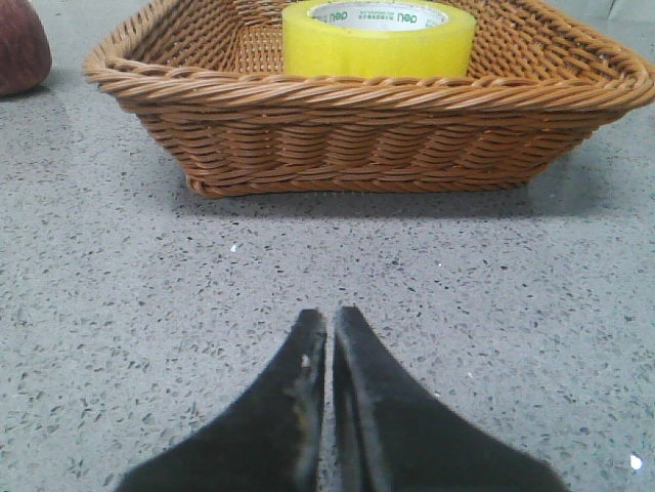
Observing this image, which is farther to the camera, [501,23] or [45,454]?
[501,23]

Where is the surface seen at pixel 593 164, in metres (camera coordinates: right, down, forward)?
(0.149, -0.034, 0.287)

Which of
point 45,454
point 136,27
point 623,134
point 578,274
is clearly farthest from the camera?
point 623,134

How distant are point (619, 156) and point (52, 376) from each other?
30.3cm

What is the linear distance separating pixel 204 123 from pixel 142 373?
9.7 centimetres

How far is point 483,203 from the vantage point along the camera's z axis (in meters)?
0.25

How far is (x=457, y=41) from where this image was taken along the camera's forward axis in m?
0.27

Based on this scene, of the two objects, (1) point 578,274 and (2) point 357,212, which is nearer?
(1) point 578,274

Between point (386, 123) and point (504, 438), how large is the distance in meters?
0.12

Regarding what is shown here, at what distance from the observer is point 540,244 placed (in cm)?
22.4

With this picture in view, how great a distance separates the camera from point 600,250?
0.727ft

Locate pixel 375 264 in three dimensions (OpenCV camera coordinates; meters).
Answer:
(0.019, 0.016, 0.209)

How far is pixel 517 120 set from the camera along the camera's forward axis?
0.20 metres

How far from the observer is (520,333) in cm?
18.0

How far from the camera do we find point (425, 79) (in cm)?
19.6

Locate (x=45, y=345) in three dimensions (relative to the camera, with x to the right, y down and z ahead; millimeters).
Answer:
(-94, 40, 170)

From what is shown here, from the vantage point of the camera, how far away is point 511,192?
26.0cm

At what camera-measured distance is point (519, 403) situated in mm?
156

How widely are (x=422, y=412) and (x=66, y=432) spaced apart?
0.393 ft

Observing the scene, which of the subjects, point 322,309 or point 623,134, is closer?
point 322,309

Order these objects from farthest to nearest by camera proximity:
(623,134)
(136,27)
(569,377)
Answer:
(623,134), (136,27), (569,377)

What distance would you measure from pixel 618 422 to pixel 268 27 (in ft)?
1.35

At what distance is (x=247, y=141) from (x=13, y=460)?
0.13 m
